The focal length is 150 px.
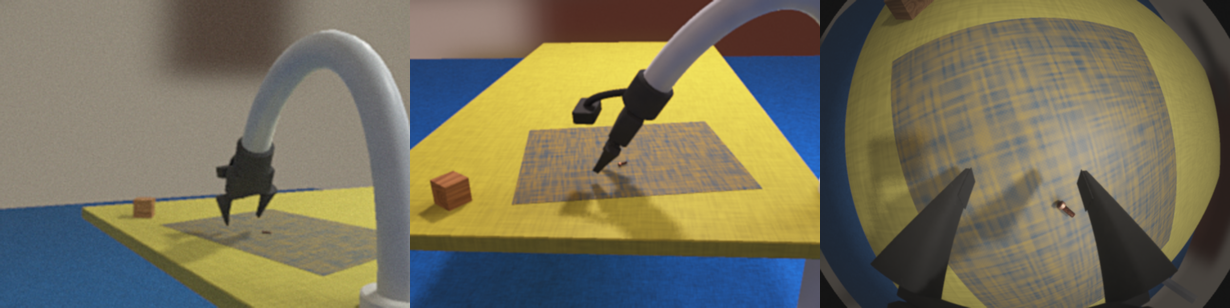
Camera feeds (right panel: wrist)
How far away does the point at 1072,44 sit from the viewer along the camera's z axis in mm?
121

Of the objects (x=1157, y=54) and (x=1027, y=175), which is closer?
(x=1027, y=175)

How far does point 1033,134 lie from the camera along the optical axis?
0.115m

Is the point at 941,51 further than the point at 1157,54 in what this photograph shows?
No

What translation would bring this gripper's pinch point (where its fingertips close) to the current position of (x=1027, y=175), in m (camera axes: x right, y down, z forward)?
(0.001, 0.003, 0.025)

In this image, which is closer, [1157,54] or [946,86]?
[946,86]

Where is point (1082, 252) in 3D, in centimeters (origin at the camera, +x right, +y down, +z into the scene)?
(6.3, 10.7, 12.6)

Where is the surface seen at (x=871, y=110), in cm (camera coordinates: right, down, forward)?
(-16.4, -4.6, 8.8)

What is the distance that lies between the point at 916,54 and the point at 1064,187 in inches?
7.74

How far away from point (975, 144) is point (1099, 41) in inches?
7.40

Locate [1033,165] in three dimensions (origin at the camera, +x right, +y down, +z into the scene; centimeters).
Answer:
(0.7, 0.9, 11.6)

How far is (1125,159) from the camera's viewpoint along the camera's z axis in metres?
0.132

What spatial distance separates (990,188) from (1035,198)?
3.8 cm

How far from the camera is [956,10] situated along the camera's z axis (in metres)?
0.100

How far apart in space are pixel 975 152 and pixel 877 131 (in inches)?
4.41

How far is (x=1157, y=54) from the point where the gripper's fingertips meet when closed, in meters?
0.344

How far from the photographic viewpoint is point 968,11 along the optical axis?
102 mm

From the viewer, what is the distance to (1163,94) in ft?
0.497

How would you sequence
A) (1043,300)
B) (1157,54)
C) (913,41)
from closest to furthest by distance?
(913,41), (1043,300), (1157,54)

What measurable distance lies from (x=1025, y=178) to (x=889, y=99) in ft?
0.510

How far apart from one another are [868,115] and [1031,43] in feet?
0.612

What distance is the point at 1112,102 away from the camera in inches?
5.07

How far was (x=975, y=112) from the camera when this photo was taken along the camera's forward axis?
108mm

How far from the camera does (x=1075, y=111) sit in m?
0.121

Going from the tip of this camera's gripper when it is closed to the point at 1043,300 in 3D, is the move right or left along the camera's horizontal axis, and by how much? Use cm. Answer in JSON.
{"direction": "right", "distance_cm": 2.4}

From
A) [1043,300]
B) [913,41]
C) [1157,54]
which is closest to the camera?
[913,41]
